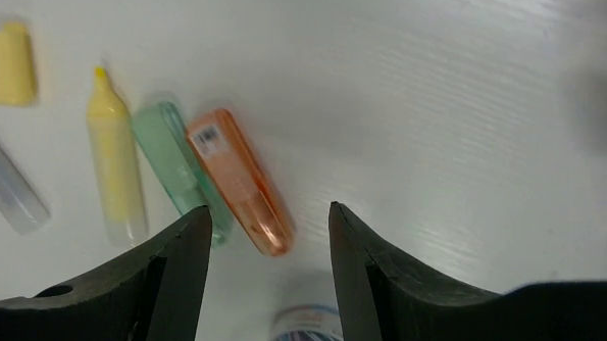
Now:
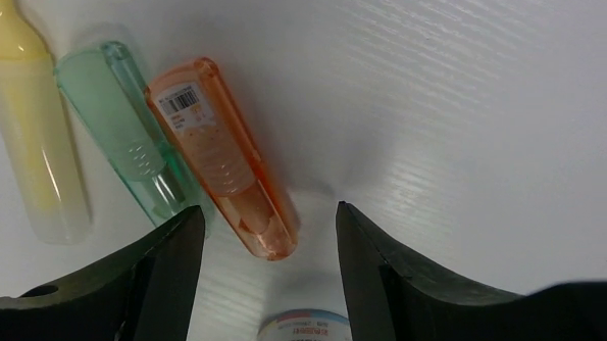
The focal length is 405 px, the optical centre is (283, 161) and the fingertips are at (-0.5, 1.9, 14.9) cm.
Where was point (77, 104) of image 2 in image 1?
[141, 143]
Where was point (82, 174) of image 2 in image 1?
[142, 195]
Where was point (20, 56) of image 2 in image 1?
[110, 114]
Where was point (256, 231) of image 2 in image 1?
[261, 231]
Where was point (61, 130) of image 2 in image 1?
[131, 162]
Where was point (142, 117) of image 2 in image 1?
[183, 151]
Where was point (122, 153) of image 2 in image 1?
[169, 176]
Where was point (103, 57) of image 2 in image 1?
[159, 112]
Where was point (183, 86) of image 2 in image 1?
[207, 126]
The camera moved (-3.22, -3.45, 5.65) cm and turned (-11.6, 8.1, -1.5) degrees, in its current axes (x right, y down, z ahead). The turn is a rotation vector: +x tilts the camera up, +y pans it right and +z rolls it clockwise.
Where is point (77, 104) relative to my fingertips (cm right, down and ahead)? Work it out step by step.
Match in image 1: (141, 143)
Lens distortion: small
Without the rotation = (141, 143) rotated by (11.6, -8.1, 1.5) degrees = (68, 50)
Disparity in y = 50 − 104 = -54 px
Pixels from centre = 50 − 161 = -111 px
Depth = (focal length × move down − pixels from centre × move ahead) ÷ disparity = (405 × (-3.45) − (-111) × 5.65) ÷ (-54) = (-1397.25 − (-627.15)) ÷ (-54) = -770.1 ÷ (-54) = 14.3 cm
Right of the camera = (x − centre x) × depth ÷ focal length = (77 − 283) × 14.3 ÷ 405 = -7.3 cm
Down from the camera = (y − centre y) × depth ÷ focal length = (104 − 161) × 14.3 ÷ 405 = -2.0 cm
From the fingertips = (right, down, depth) − fingertips = (-7.3, -2.0, 14.3) − (-0.5, 1.9, 14.9) = (-6.8, -3.9, -0.6) cm
Would closing now pinch that exact spot? no
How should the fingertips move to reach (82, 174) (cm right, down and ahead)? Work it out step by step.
Match in image 1: (142, 195)
Lens distortion: small
Without the rotation = (142, 195) rotated by (11.6, -8.1, 1.5) degrees = (73, 107)
Disparity in y = 107 − 174 = -67 px
Pixels from centre = 107 − 161 = -54 px
Depth = (focal length × move down − pixels from centre × move ahead) ÷ disparity = (405 × (-3.45) − (-54) × 5.65) ÷ (-67) = (-1397.25 − (-305.1)) ÷ (-67) = -1092.15 ÷ (-67) = 16.3 cm
Right of the camera = (x − centre x) × depth ÷ focal length = (82 − 283) × 16.3 ÷ 405 = -8.1 cm
Down from the camera = (y − centre y) × depth ÷ focal length = (174 − 161) × 16.3 ÷ 405 = 0.5 cm
From the fingertips = (right, down, depth) − fingertips = (-8.1, 0.5, 16.3) − (-0.5, 1.9, 14.9) = (-7.6, -1.4, 1.4) cm
Would closing now pinch that exact spot? no
